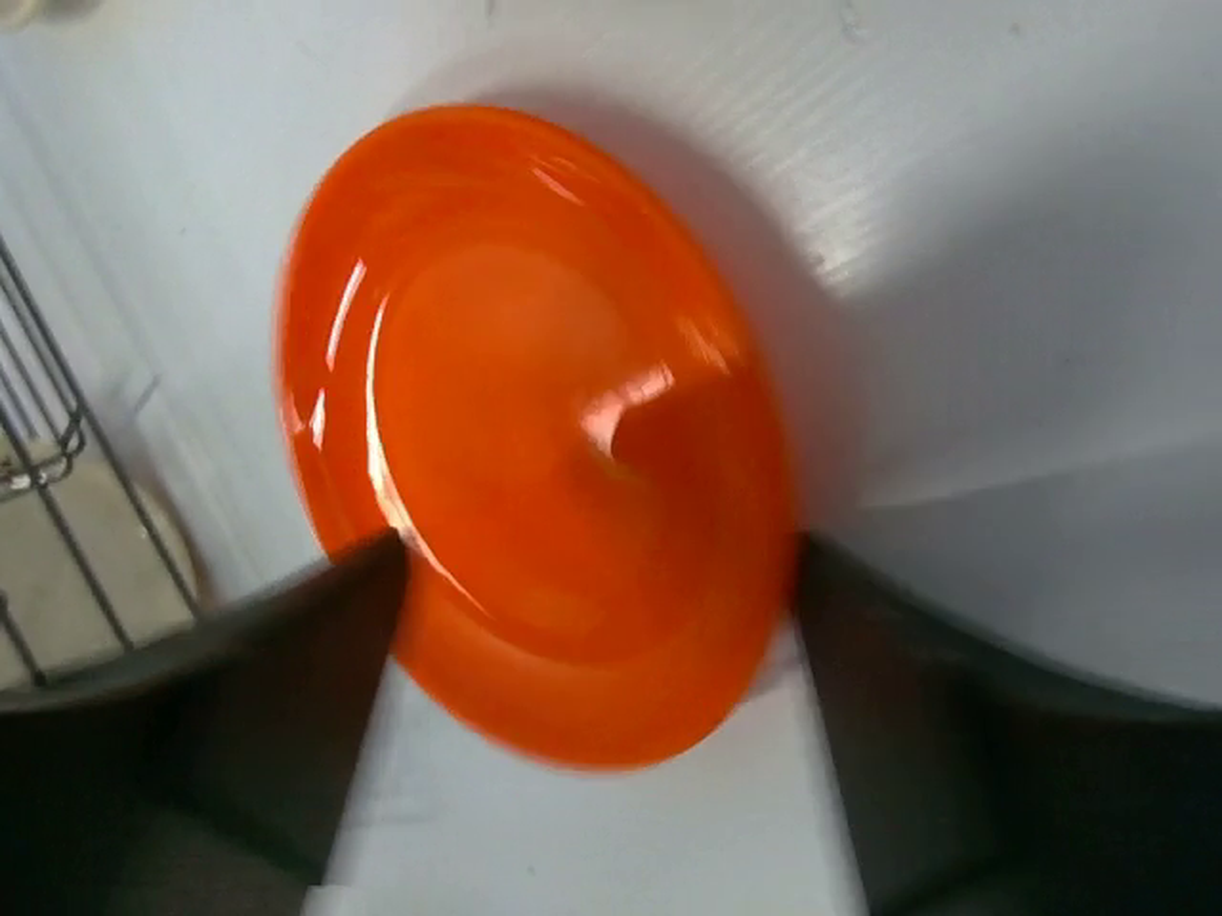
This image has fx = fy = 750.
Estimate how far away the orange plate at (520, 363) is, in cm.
16.0
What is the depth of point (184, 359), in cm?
27.5
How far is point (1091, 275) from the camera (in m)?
0.11
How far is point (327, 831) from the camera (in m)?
0.11
